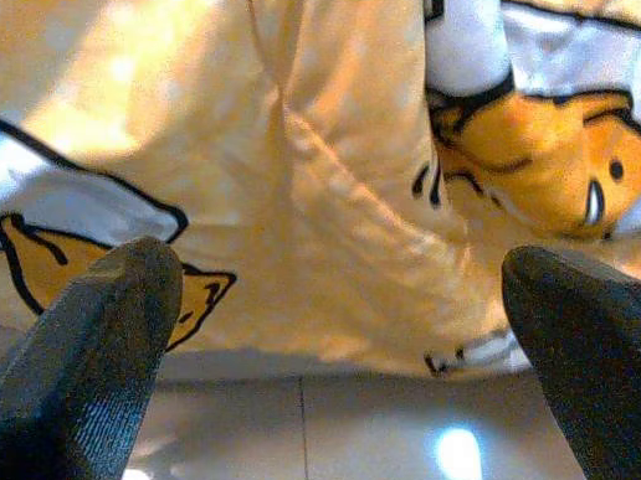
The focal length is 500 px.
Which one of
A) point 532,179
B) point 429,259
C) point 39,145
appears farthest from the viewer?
point 429,259

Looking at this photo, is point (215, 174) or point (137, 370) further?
point (215, 174)

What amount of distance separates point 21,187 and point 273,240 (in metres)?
0.137

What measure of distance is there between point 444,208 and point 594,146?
83mm

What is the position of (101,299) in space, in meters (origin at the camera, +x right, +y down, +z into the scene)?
(-0.032, 0.009, 0.072)

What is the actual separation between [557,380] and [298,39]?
163 millimetres

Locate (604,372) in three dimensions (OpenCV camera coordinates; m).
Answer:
(0.041, 0.019, 0.075)

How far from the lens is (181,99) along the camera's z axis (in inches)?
7.80

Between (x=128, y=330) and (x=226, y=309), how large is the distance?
0.286 meters

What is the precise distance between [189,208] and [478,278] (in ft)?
0.609

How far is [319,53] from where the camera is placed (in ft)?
0.695

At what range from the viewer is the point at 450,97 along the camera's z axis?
0.233 metres

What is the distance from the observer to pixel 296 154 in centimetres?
25.0

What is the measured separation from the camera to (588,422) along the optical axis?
8.0 centimetres

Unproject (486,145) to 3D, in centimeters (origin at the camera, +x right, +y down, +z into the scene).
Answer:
(8.1, -4.7, 24.7)

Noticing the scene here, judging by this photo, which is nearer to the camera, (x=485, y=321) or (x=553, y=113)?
(x=553, y=113)

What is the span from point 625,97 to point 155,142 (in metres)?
0.233

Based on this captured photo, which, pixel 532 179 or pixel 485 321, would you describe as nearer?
pixel 532 179

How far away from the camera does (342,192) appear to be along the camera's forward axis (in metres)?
0.271

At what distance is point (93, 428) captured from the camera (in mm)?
66

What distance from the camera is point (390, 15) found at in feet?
0.716

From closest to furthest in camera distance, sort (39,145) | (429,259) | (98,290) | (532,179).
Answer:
(98,290), (39,145), (532,179), (429,259)

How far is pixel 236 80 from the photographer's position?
0.650 feet
